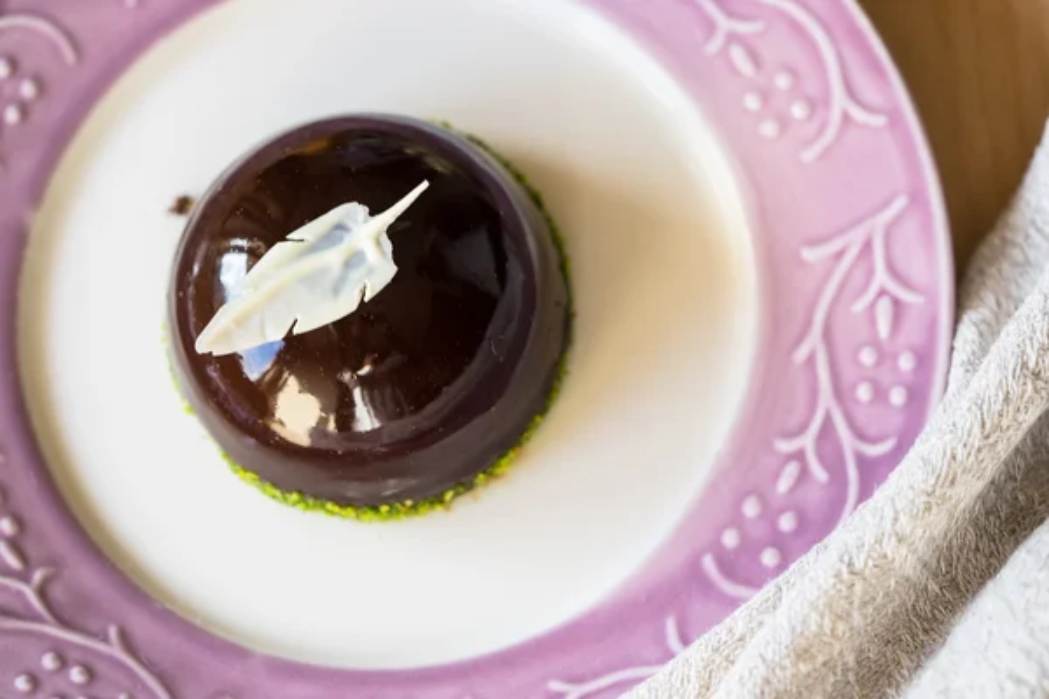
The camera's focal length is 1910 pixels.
Input: is the spot at pixel column 348, row 196 further away than 20 centimetres from cam
Yes or no?
Output: yes
Input: is the white chocolate decoration further away than 80 centimetres from cam
Yes or no?
Output: no
Input: is the chocolate dessert further away than 20 centimetres from cam
Yes or no?
Output: yes
Input: is the spot at pixel column 319, row 505 further away than 89 centimetres from cam
Yes or no?
Output: no
Input: is the spot at pixel column 644, row 481 further away than 90 centimetres from cam
Yes or no?
Output: no
Input: is the spot at pixel column 291, row 523 further away than 20 centimetres from cam
Yes or no?
Output: yes
Input: I need the actual distance from the white chocolate decoration at column 308, row 278 to the chocolate dessert at column 397, row 336, not the on-screen one. In cm, please. Leave out the unit.
Output: 2.3
